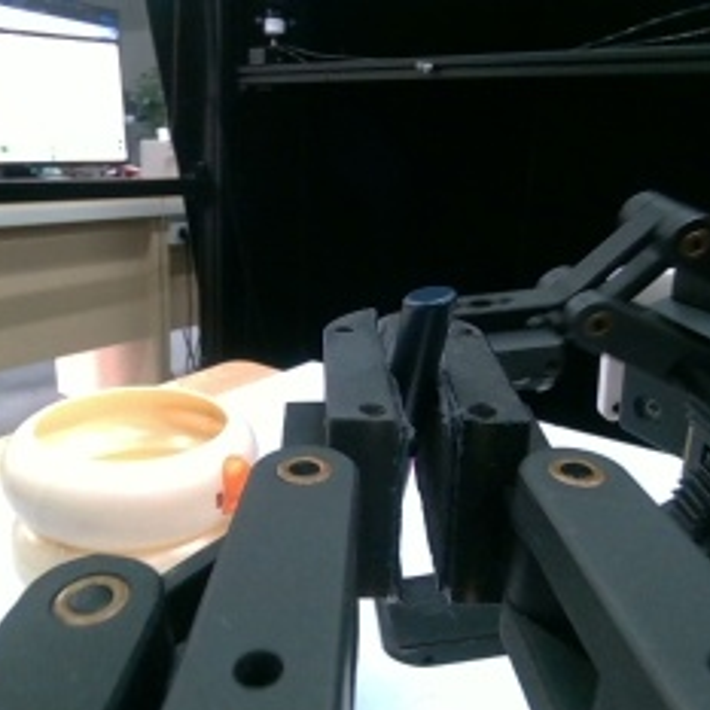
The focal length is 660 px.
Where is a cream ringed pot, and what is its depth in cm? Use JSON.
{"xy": [86, 501], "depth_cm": 23.1}
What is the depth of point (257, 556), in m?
0.06
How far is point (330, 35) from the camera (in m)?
1.31
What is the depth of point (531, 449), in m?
0.09
